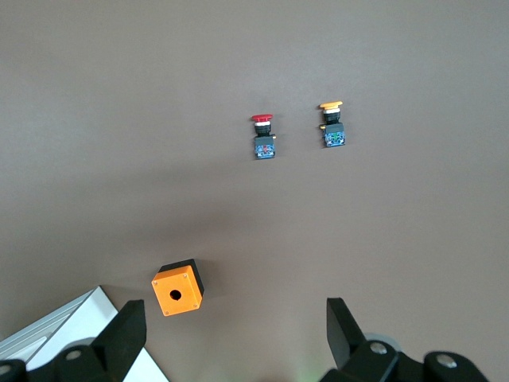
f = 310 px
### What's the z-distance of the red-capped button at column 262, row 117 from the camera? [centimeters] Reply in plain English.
The range from the camera to the red-capped button at column 262, row 117 is 53.8 centimetres.

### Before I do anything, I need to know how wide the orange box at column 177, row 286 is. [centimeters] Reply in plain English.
The width across the orange box at column 177, row 286 works out to 8.9 centimetres.

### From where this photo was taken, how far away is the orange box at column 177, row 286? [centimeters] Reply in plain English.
The range from the camera to the orange box at column 177, row 286 is 57.6 centimetres.

